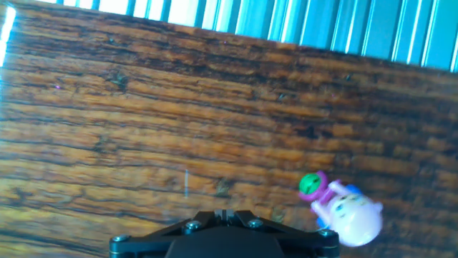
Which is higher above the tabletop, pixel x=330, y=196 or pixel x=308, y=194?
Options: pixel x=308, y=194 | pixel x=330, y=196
pixel x=330, y=196

